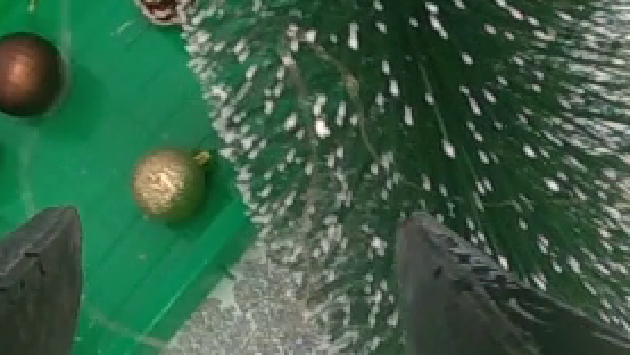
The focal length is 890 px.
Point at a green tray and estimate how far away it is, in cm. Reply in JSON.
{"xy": [135, 98], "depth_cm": 50.1}
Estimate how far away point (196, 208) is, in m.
0.463
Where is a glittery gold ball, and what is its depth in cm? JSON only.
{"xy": [169, 183], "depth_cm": 43.8}
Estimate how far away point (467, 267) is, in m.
0.115
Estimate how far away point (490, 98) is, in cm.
17.4
